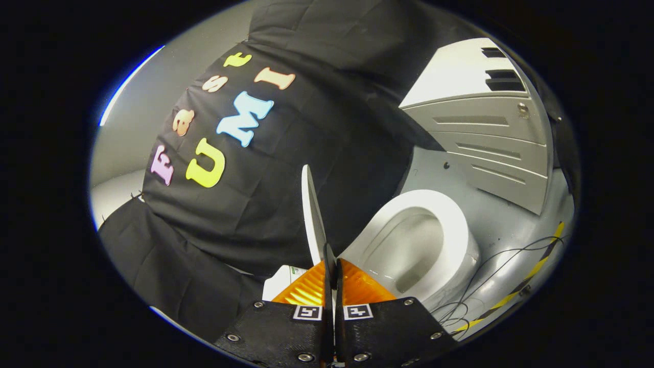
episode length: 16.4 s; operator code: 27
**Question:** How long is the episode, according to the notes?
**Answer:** 16.4 s

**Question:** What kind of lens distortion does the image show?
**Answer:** Strong fisheye curvature

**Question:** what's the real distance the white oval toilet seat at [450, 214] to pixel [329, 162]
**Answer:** approximately 86.2 cm

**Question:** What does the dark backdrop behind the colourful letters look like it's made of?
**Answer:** Black fabric

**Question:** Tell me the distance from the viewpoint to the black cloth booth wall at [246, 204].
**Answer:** approximately 94.9 cm

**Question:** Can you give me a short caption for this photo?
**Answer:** Gripper near a white toilet

